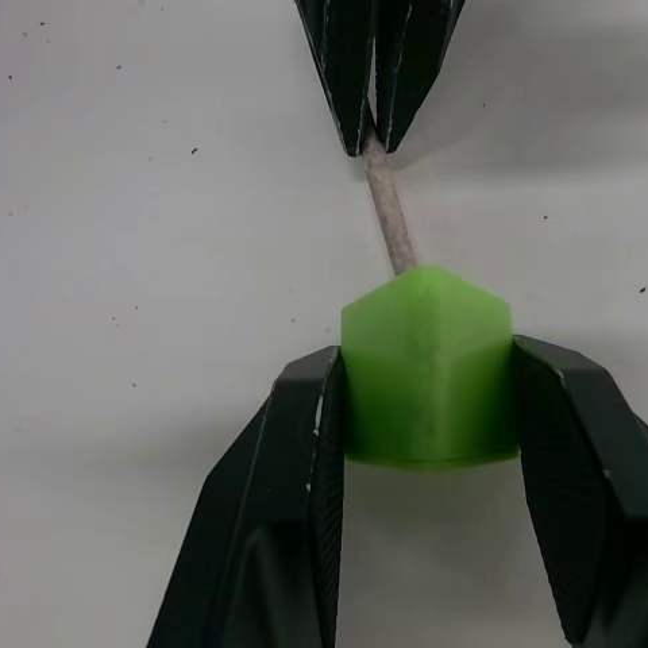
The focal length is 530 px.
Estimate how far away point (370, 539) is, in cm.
8.4
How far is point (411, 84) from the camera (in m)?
0.096
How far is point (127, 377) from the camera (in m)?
0.103
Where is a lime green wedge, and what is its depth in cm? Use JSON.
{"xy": [427, 340], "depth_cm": 7.8}
